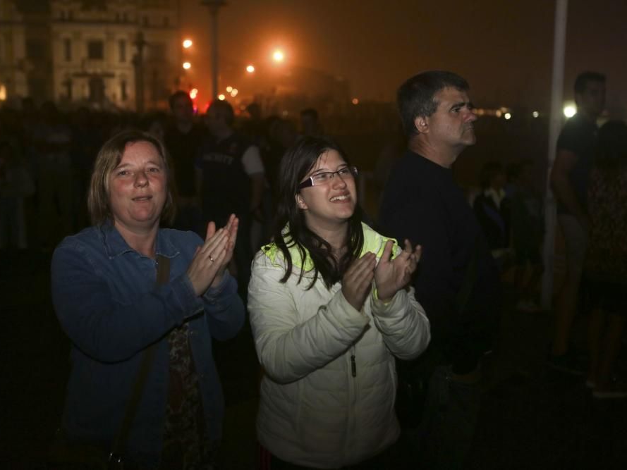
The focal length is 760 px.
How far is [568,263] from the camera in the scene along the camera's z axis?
6.07 m

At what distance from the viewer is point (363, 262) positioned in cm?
248

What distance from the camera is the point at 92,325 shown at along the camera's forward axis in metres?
2.45

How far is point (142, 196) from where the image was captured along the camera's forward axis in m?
2.75

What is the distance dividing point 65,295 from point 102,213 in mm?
402

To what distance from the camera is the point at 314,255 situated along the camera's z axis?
291 cm

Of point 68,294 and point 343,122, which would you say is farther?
point 343,122

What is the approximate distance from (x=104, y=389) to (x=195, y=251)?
25.0 inches

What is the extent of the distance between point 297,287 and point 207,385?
492mm

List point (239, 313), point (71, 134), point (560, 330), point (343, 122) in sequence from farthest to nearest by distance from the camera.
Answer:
1. point (343, 122)
2. point (71, 134)
3. point (560, 330)
4. point (239, 313)

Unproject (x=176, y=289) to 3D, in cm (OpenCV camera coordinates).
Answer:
(-44, 18, 246)

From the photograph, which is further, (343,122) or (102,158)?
(343,122)

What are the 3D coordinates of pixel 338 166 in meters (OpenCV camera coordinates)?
(0.10, -0.27, 2.94)

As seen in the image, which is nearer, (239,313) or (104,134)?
(239,313)

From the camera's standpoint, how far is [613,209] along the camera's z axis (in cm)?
545

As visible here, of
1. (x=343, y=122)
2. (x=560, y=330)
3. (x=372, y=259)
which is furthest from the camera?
(x=343, y=122)

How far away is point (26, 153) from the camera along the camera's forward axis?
1327 centimetres

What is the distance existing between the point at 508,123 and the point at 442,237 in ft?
217

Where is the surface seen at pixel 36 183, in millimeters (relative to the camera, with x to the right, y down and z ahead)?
(-4965, -922, 13587)

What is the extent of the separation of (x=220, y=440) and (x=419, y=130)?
5.56 ft

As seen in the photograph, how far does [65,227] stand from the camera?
13073 millimetres

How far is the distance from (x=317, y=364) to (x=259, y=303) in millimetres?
361

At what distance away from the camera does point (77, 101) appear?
2896 inches
